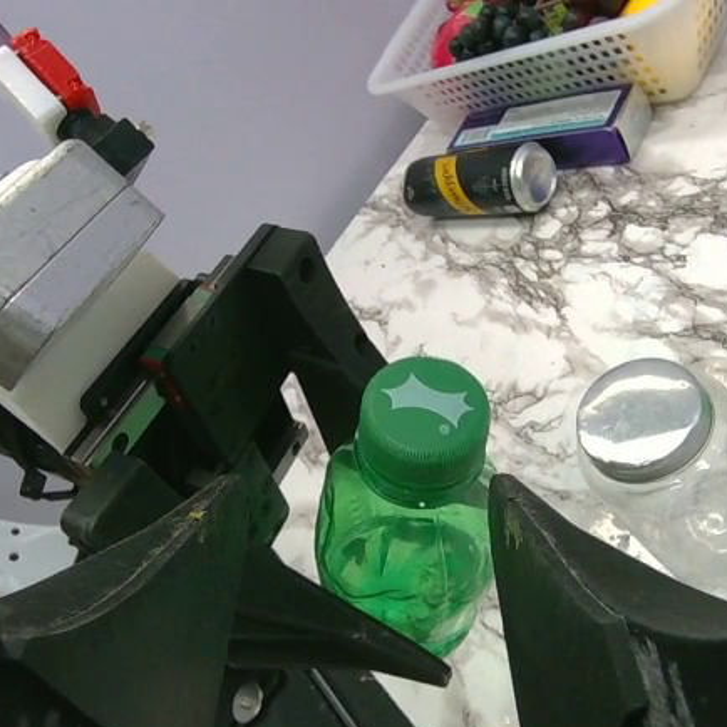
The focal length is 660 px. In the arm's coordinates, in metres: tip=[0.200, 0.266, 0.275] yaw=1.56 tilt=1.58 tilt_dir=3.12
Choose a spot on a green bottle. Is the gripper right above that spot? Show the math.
Green bottle: pixel (401, 545)
Where the gripper would land: (406, 520)
Error right in the picture ≈ -0.012 m
Error up in the picture ≈ 0.004 m
Picture right, in the arm's axes = (cos(yaw), sin(yaw)) = (cos(1.56), sin(1.56)) = (0.011, 1.000)
Picture up, in the arm's axes = (-sin(yaw), cos(yaw)) = (-1.000, 0.011)
Move = error right * picture right + error up * picture up = -0.012 * (0.011, 1.000) + 0.004 * (-1.000, 0.011) = (-0.004, -0.012) m
Goal = tip + move = (0.200, 0.266) + (-0.004, -0.012) = (0.196, 0.254) m
Distance to move = sqrt((-0.004)^2 + (-0.012)^2) = 0.013 m
Lined up (within 0.02 m)? 0.013 < 0.02, so yes
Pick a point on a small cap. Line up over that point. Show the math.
Small cap: pixel (644, 426)
Where the gripper would land: (406, 520)
Error right in the picture ≈ 0.039 m
Error up in the picture ≈ 0.082 m
Picture right, in the arm's axes = (cos(yaw), sin(yaw)) = (cos(1.56), sin(1.56)) = (0.011, 1.000)
Picture up, in the arm's axes = (-sin(yaw), cos(yaw)) = (-1.000, 0.011)
Move = error right * picture right + error up * picture up = 0.039 * (0.011, 1.000) + 0.082 * (-1.000, 0.011) = (-0.082, 0.040) m
Goal = tip + move = (0.200, 0.266) + (-0.082, 0.040) = (0.118, 0.306) m
Distance to move = sqrt((-0.082)^2 + 0.040^2) = 0.091 m
Lined up already (within 0.02 m)? 0.091 >= 0.02, so no
